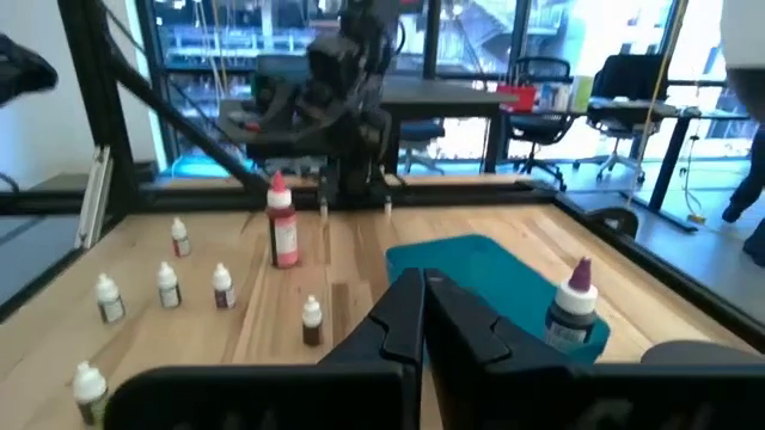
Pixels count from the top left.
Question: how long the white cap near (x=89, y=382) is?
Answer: 2.7 cm

